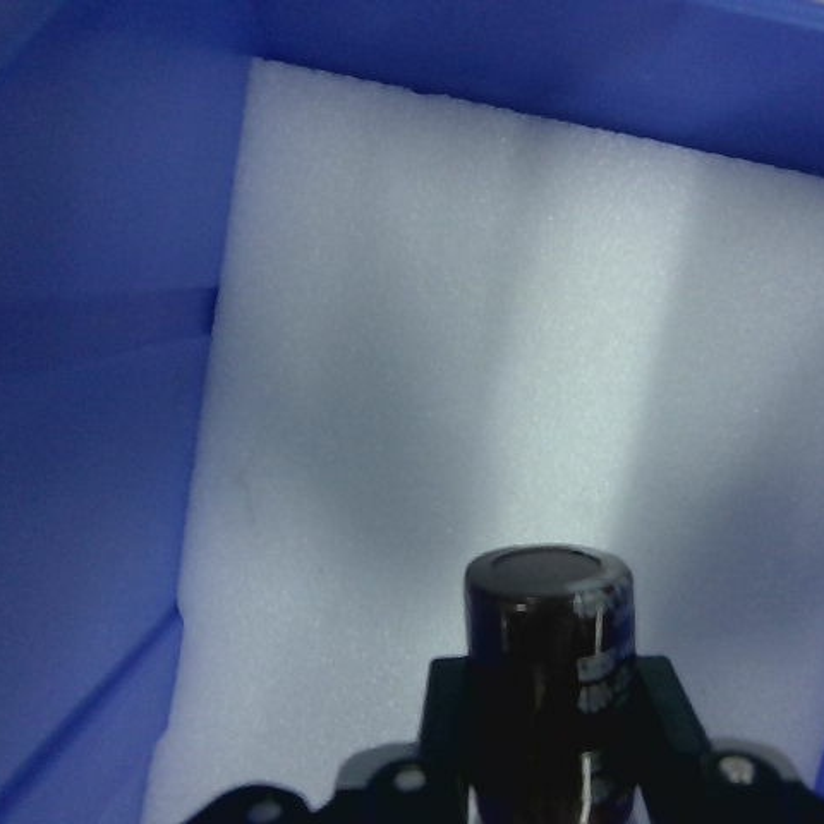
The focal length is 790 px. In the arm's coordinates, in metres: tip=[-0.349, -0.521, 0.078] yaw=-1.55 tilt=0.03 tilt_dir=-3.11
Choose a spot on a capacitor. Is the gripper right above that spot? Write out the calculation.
Capacitor: pixel (551, 660)
Going straight down, the gripper lands at: (549, 704)
Offset right in the picture ≈ -0.002 m
Offset up in the picture ≈ 0.021 m
Picture right, in the arm's axes = (cos(yaw), sin(yaw)) = (cos(-1.55), sin(-1.55)) = (0.021, -1.000)
Picture up, in the arm's axes = (-sin(yaw), cos(yaw)) = (1.000, 0.021)
Move = offset right · picture right + offset up · picture up = -0.002 · (0.021, -1.000) + 0.021 · (1.000, 0.021) = (0.021, 0.002) m
Goal = tip + move = (-0.349, -0.521) + (0.021, 0.002) = (-0.328, -0.519) m
Length of the move = √(0.021² + 0.002²) = 0.021 m
Lined up (within 0.02 m)? 0.021 ≥ 0.02, so no
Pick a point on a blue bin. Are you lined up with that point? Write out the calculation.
Blue bin: pixel (74, 344)
Going straight down, the gripper lands at: (549, 704)
Offset right in the picture ≈ -0.089 m
Offset up in the picture ≈ 0.074 m
Picture right, in the arm's axes = (cos(yaw), sin(yaw)) = (cos(-1.55), sin(-1.55)) = (0.021, -1.000)
Picture up, in the arm's axes = (-sin(yaw), cos(yaw)) = (1.000, 0.021)
Move = offset right · picture right + offset up · picture up = -0.089 · (0.021, -1.000) + 0.074 · (1.000, 0.021) = (0.072, 0.091) m
Goal = tip + move = (-0.349, -0.521) + (0.072, 0.091) = (-0.277, -0.430) m
Length of the move = √(0.072² + 0.091²) = 0.116 m
Lined up (within 0.02 m)? 0.116 ≥ 0.02, so no
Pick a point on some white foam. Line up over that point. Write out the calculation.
White foam: pixel (503, 311)
Going straight down, the gripper lands at: (549, 704)
Offset right in the picture ≈ -0.006 m
Offset up in the picture ≈ 0.079 m
Picture right, in the arm's axes = (cos(yaw), sin(yaw)) = (cos(-1.55), sin(-1.55)) = (0.021, -1.000)
Picture up, in the arm's axes = (-sin(yaw), cos(yaw)) = (1.000, 0.021)
Move = offset right · picture right + offset up · picture up = -0.006 · (0.021, -1.000) + 0.079 · (1.000, 0.021) = (0.079, 0.008) m
Goal = tip + move = (-0.349, -0.521) + (0.079, 0.008) = (-0.270, -0.513) m
Length of the move = √(0.079² + 0.008²) = 0.079 m
Already lined up (within 0.02 m)? 0.079 ≥ 0.02, so no
